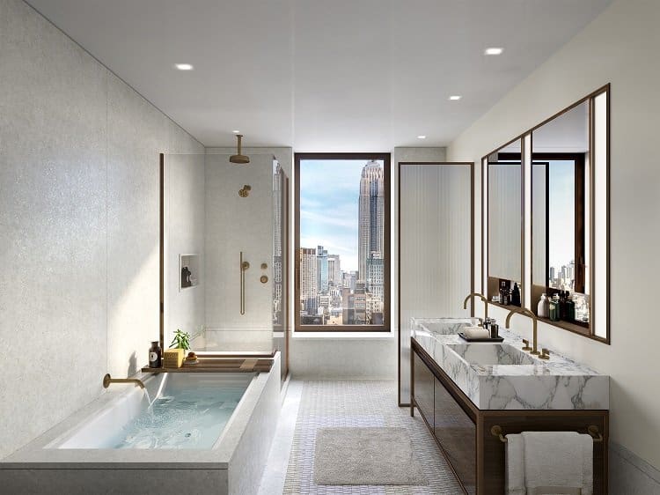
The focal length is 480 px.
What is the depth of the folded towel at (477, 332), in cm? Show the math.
Edges: (461, 331), (489, 332)
Actual size ≈ 19.4 cm
Apparent size = sqrt((489 - 461)^2 + (332 - 331)^2) = 28 px
Distance = focal length * actual size / apparent size = 480 * 19.4 / 28 = 332.6 cm
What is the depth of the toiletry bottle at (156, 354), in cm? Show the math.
Edges: (154, 341), (155, 368)
Actual size ≈ 20.7 cm
Apparent size = sqrt((155 - 154)^2 + (368 - 341)^2) = 27 px
Distance = focal length * actual size / apparent size = 480 * 20.7 / 27 = 368.0 cm
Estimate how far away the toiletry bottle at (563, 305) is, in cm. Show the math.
Edges: (563, 290), (563, 320)
Actual size ≈ 17.7 cm
Apparent size = 320 - 290 = 30 px
Distance = focal length * actual size / apparent size = 480 * 17.7 / 30 = 283.2 cm
